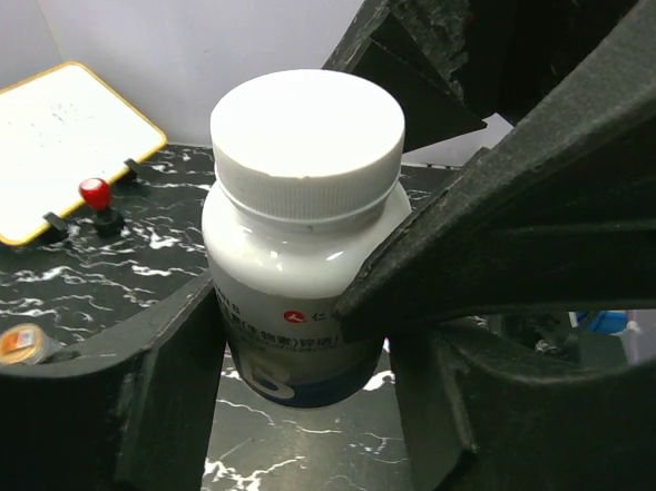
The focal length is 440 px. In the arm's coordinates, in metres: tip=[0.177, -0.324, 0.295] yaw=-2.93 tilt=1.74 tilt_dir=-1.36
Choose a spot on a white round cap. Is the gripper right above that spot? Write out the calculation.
White round cap: pixel (309, 140)
Where the gripper would land: below the image
Error right in the image: about 0.004 m
Error up in the image: about -0.029 m (as if seen from straight overhead; perspective puts the point's pixel above the landing spot)
Image right, in the arm's axes = (cos(yaw), sin(yaw)) = (cos(-2.93), sin(-2.93)) = (-0.978, -0.210)
Image up, in the arm's axes = (-sin(yaw), cos(yaw)) = (0.210, -0.978)
Move = error right * image right + error up * image up = 0.004 * (-0.978, -0.210) + (-0.029) * (0.210, -0.978) = (-0.010, 0.028) m
Goal = tip + move = (0.177, -0.324) + (-0.010, 0.028) = (0.167, -0.296) m
Distance to move = sqrt((-0.010)^2 + 0.028^2) = 0.030 m
Lined up (within 0.02 m)? 0.030 >= 0.02, so no
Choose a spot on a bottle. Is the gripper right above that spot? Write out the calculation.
Bottle: pixel (305, 196)
Where the gripper would land: below the image
Error right in the image: about 0.003 m
Error up in the image: about -0.038 m (as if seen from straight overhead; perspective puts the point's pixel above the landing spot)
Image right, in the arm's axes = (cos(yaw), sin(yaw)) = (cos(-2.93), sin(-2.93)) = (-0.978, -0.210)
Image up, in the arm's axes = (-sin(yaw), cos(yaw)) = (0.210, -0.978)
Move = error right * image right + error up * image up = 0.003 * (-0.978, -0.210) + (-0.038) * (0.210, -0.978) = (-0.011, 0.037) m
Goal = tip + move = (0.177, -0.324) + (-0.011, 0.037) = (0.166, -0.287) m
Distance to move = sqrt((-0.011)^2 + 0.037^2) = 0.039 m
Lined up (within 0.02 m)? 0.039 >= 0.02, so no
